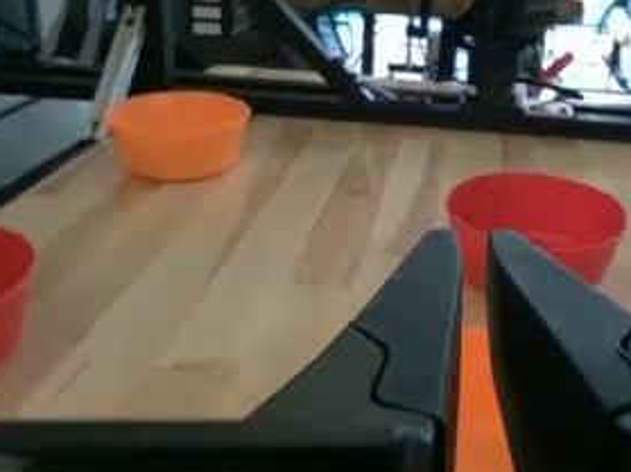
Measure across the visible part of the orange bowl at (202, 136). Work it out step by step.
True size ≈ 10.4 cm
Opposite edges: (111, 136), (243, 136)
Apparent size = 243 - 111 = 132 px
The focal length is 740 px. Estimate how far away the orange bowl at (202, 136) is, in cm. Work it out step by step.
Depth = focal length · true size / apparent size = 740 · 10.4 / 132 = 58.3 cm
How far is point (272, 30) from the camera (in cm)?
75.1
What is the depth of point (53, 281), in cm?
45.1
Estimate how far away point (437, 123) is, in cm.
77.0
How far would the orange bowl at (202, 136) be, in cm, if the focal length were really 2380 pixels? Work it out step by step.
Depth = focal length · true size / apparent size = 2380 · 10.4 / 132 = 187.5 cm
